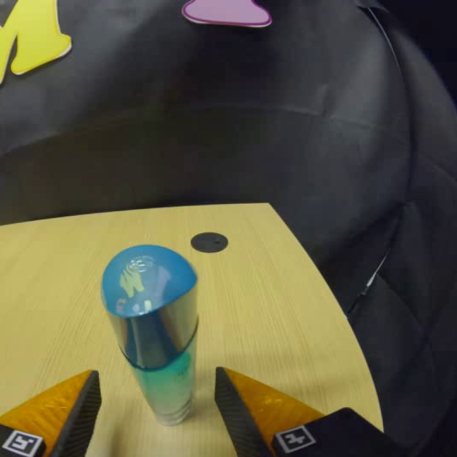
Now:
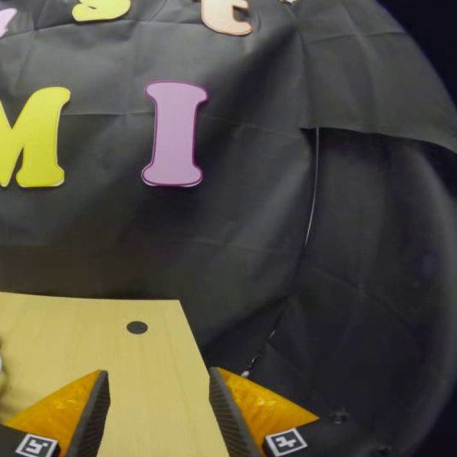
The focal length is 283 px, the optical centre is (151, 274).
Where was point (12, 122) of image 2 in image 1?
[3, 22]
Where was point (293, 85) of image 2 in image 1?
out of view
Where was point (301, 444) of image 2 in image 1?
on the gripper
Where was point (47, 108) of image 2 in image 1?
out of view
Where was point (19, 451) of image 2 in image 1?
on the gripper
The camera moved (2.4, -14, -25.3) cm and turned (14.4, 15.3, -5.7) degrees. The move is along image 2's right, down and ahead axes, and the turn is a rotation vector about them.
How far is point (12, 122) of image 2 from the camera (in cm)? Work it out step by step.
Same point in image 1: (3, 22)
Lens distortion: too large to triangulate
Estimated depth: about 62.9 cm
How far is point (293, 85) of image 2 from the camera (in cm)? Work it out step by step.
Same point in image 1: out of view, so can't triangulate
Estimated depth: about 65.5 cm
